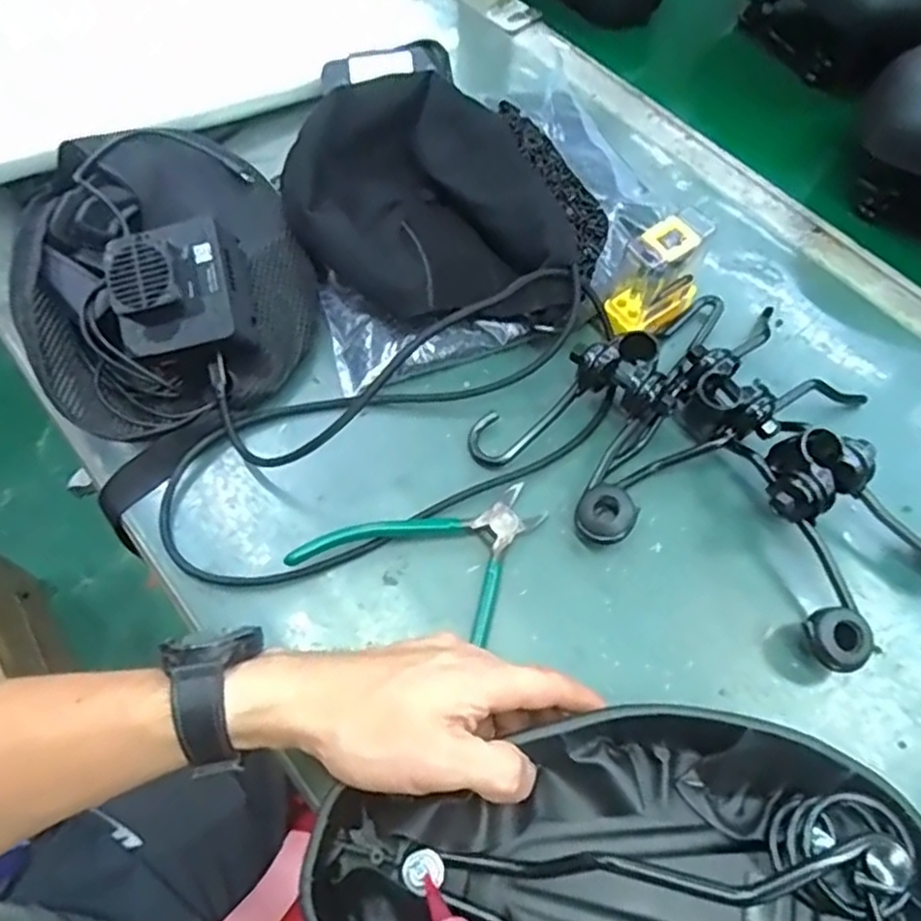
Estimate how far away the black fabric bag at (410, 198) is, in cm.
49.3
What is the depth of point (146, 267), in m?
0.440
